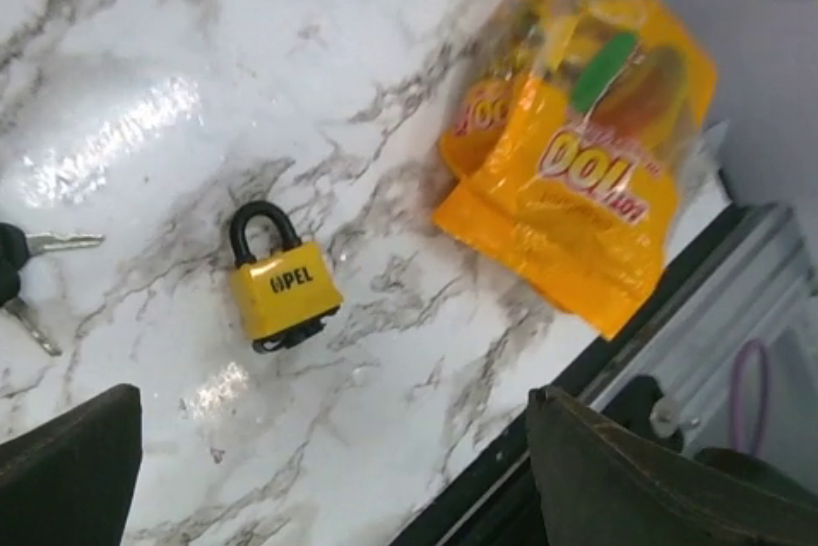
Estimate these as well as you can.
If motion from the marble's position to the orange snack packet near (x=567, y=146)'s position continued one more equal step, would it end up to the right or left of the orange snack packet near (x=567, y=146)? Answer: right
If objects were handed over in order from the top of the image to the bottom, which of the orange snack packet near (x=567, y=146) or the marble would be handed over last? Answer: the orange snack packet
If a scanner read this picture from top to bottom, which of the orange snack packet near (x=567, y=146) or the marble would get scanned first? Answer: the marble
If the image were flipped left-to-right, on which side of the marble would the orange snack packet near (x=567, y=146) be, right or left? Answer: left
